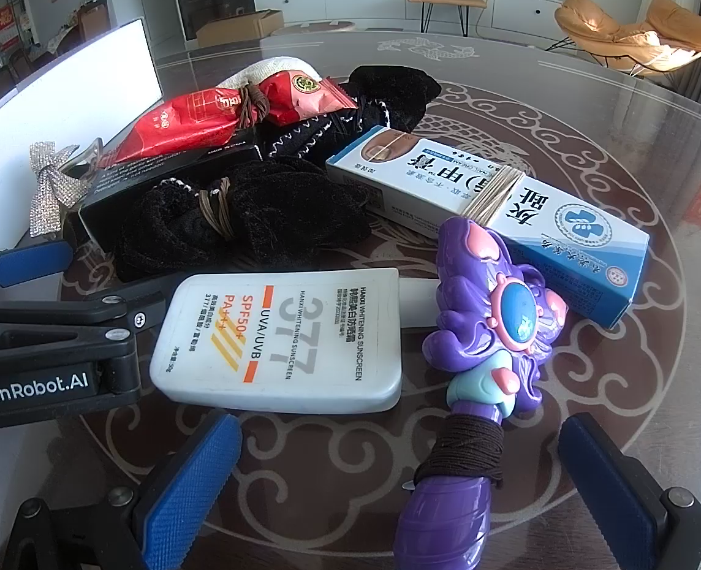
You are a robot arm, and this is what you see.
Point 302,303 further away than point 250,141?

No.

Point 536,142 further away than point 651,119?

No.

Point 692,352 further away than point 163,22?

No.

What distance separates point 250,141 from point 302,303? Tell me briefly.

Approximately 8 centimeters.

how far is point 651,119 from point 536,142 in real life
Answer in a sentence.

They're about 18 centimeters apart.

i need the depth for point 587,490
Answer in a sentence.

It's about 7 centimeters away.

